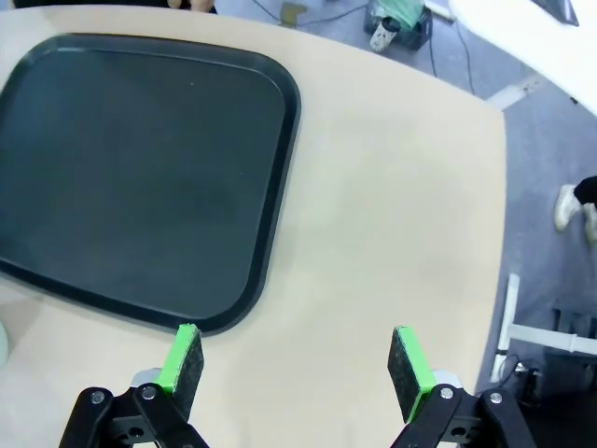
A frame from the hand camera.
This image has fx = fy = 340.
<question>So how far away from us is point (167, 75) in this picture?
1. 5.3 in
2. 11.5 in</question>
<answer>2</answer>
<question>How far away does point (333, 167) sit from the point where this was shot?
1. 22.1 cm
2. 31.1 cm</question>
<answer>2</answer>
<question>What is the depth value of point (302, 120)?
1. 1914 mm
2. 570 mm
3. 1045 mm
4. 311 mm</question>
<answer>4</answer>
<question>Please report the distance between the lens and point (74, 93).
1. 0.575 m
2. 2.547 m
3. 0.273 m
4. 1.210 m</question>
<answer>3</answer>
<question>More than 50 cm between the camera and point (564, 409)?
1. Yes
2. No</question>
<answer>1</answer>
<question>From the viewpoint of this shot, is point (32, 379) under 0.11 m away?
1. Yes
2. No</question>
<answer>2</answer>
